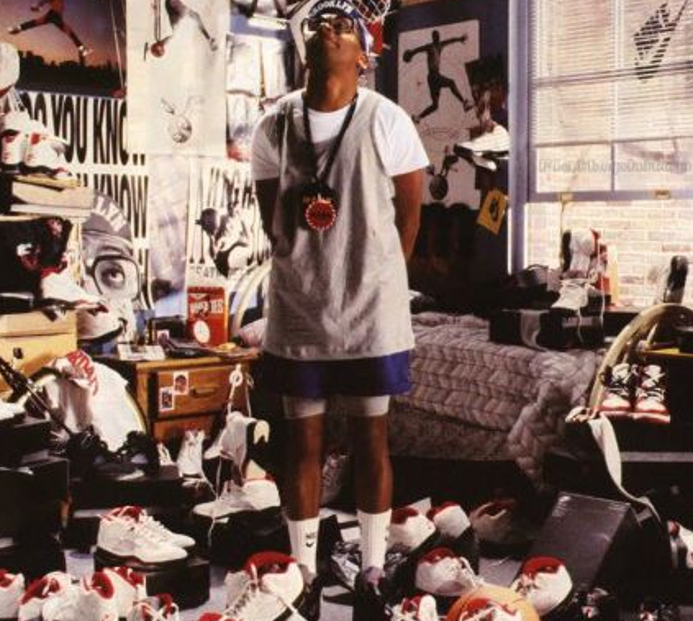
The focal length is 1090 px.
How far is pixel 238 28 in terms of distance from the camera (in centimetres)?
573

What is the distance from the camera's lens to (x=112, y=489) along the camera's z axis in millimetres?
3780

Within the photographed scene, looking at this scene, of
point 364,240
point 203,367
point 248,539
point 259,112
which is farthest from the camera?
point 259,112

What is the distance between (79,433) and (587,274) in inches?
91.1

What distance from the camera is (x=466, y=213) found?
6071 millimetres

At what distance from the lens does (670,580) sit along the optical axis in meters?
3.27

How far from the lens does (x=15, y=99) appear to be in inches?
188

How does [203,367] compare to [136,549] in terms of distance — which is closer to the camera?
[136,549]

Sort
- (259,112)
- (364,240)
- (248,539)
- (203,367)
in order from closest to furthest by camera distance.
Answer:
(364,240) → (248,539) → (203,367) → (259,112)

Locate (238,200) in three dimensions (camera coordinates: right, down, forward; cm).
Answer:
(-57, -58, 576)

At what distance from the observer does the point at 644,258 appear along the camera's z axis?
5495 mm

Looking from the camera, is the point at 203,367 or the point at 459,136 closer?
the point at 203,367

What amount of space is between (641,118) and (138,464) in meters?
3.11

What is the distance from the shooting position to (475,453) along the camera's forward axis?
14.8ft

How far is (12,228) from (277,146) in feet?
5.27

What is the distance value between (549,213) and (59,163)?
8.75 feet

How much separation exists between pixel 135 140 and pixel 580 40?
7.76 ft

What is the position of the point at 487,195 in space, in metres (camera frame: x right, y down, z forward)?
(0.77, -0.63, 5.98)

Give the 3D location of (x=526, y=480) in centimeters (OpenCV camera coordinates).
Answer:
(71, 68, 435)

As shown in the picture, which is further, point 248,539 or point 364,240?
point 248,539

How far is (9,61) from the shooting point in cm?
458

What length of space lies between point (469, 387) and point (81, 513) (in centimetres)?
166

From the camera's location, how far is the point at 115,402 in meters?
4.53
